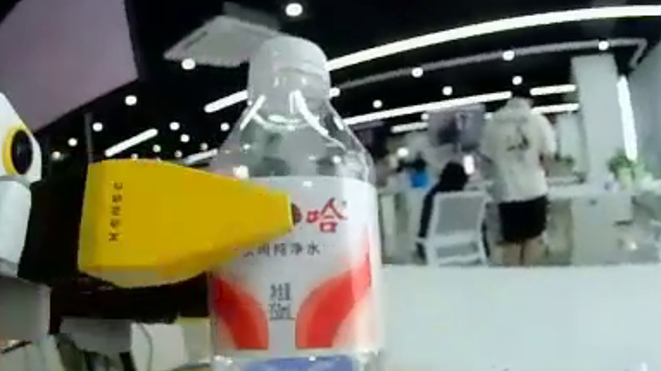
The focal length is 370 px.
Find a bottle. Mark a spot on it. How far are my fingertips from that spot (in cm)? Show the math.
Where the fingertips would meet: pixel (333, 364), depth ≈ 12.8 cm
Bottle: pixel (297, 326), depth ≈ 8.5 cm
Ahead = object depth − fingertip depth = 8.5 − 12.8 = -4.3 cm
Right of the fingertips ≈ -1.3 cm
Down from the fingertips ≈ -2.9 cm
Distance = √(ahead² + right² + down²) = √((-4.3)² + (-1.3)² + (-2.9)²) = 5.3 cm
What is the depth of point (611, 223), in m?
2.155
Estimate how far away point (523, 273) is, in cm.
86.7
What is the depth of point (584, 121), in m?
4.000
